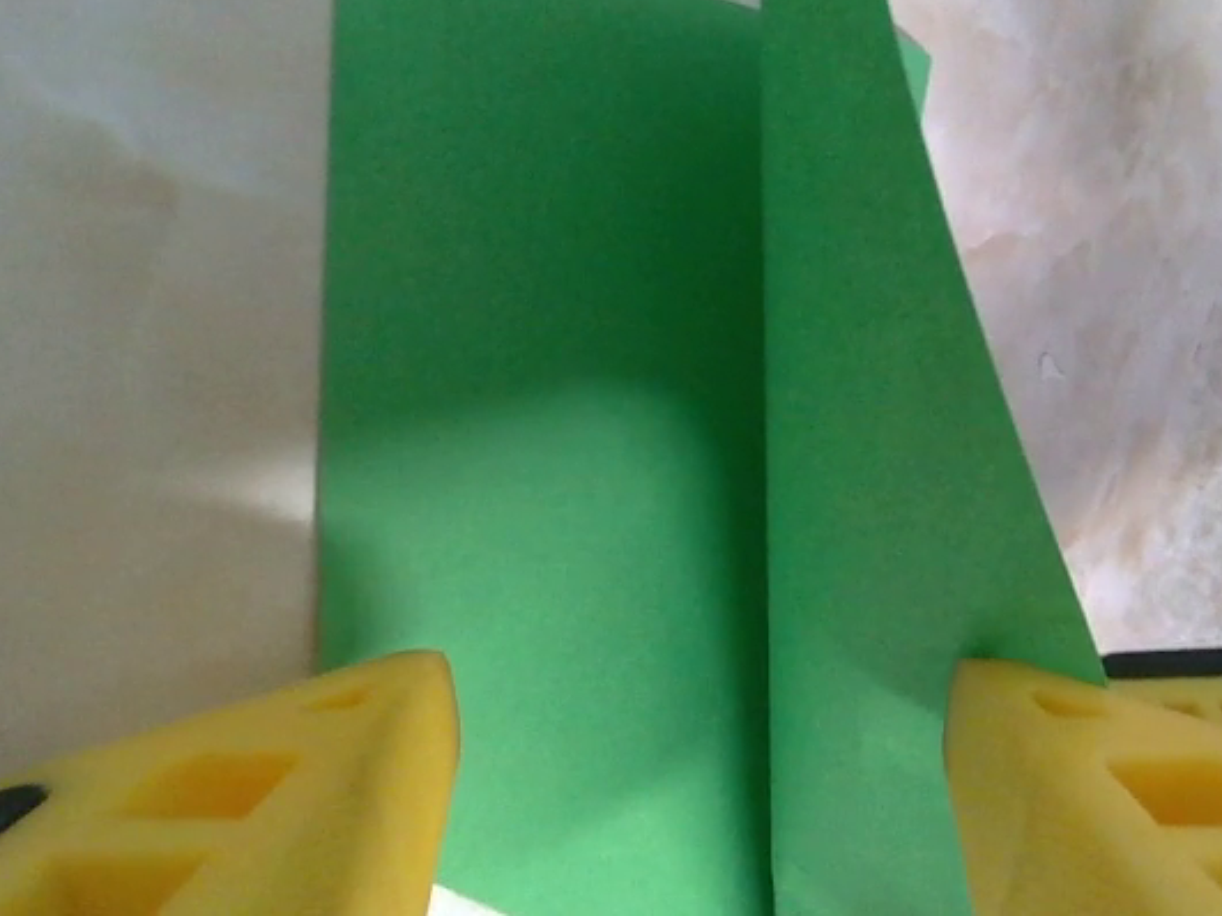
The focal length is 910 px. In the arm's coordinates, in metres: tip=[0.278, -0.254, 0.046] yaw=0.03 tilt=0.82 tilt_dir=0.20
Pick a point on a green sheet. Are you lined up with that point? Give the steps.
Green sheet: at (567, 323)
Spot straight below the gripper: (527, 589)
Error right in the picture ≈ 0.009 m
Error up in the picture ≈ 0.033 m
Picture right, in the arm's axes = (cos(yaw), sin(yaw)) = (cos(0.03), sin(0.03)) = (1.000, 0.030)
Picture up, in the arm's axes = (-sin(yaw), cos(yaw)) = (-0.030, 1.000)
Move = error right × picture right + error up × picture up = 0.009 × (1.000, 0.030) + 0.033 × (-0.030, 1.000) = (0.008, 0.033) m
Goal = tip + move = (0.278, -0.254) + (0.008, 0.033) = (0.286, -0.221) m
Length of the move = √(0.008² + 0.033²) = 0.034 m
Lined up (within 0.02 m)? 0.034 ≥ 0.02, so no
